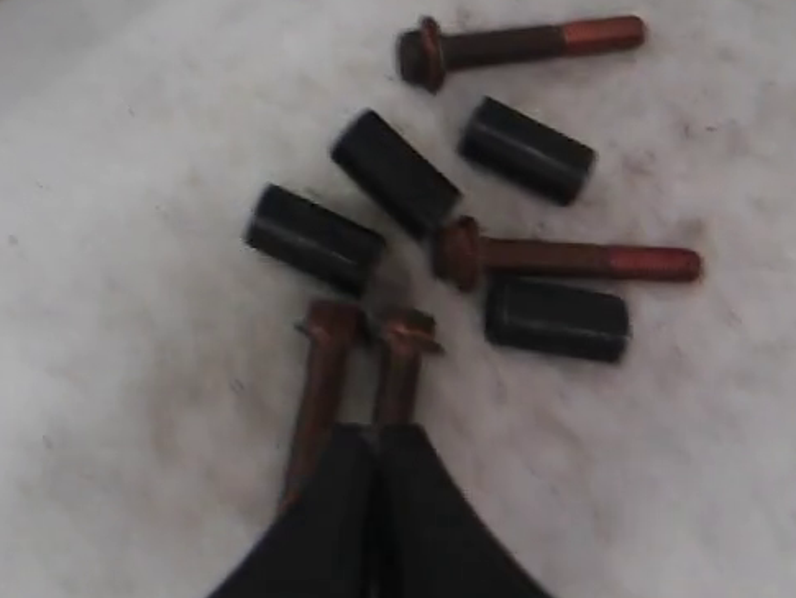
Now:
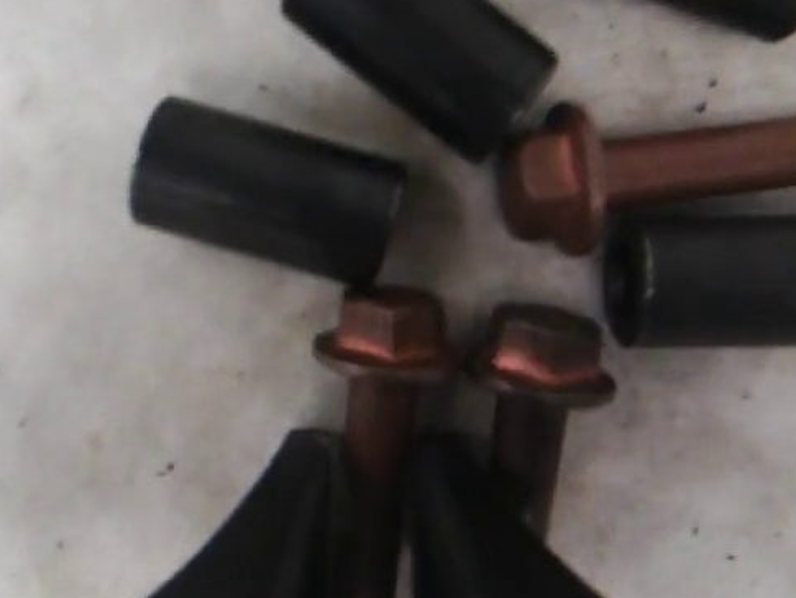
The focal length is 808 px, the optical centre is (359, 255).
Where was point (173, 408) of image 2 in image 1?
[238, 352]
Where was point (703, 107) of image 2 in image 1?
[538, 234]
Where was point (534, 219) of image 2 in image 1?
[444, 270]
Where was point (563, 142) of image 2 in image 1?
[461, 231]
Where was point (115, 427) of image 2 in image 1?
[204, 359]
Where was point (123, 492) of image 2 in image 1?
[201, 397]
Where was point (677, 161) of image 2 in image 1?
[518, 250]
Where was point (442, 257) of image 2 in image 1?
[396, 291]
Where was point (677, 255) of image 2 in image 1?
[515, 293]
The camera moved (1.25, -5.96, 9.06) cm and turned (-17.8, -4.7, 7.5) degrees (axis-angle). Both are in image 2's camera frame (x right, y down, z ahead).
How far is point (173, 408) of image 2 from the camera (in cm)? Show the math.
Match in image 1: (238, 352)
Lens distortion: small
Without the rotation = (238, 352) rotated by (17.8, 4.7, -7.5) degrees = (302, 110)
Shift in y = 110 - 408 = -298 px
Pixels from centre = 110 - 255 = -145 px
Depth = (focal length · move down - pixels from centre · move ahead) / shift = (808 · (-5.96) - (-145) · 9.06) / (-298) = (-4815.68 - (-1313.7)) / (-298) = -3501.98 / (-298) = 11.8 cm
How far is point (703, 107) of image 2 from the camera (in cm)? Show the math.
Match in image 1: (538, 234)
Lens distortion: small
Without the rotation = (538, 234) rotated by (17.8, 4.7, -7.5) degrees = (601, -62)
Shift in y = -62 - 107 = -169 px
Pixels from centre = -62 - 255 = -317 px
Depth = (focal length · move down - pixels from centre · move ahead) / shift = (808 · (-5.96) - (-317) · 9.06) / (-169) = (-4815.68 - (-2872.02)) / (-169) = -1943.66 / (-169) = 11.5 cm
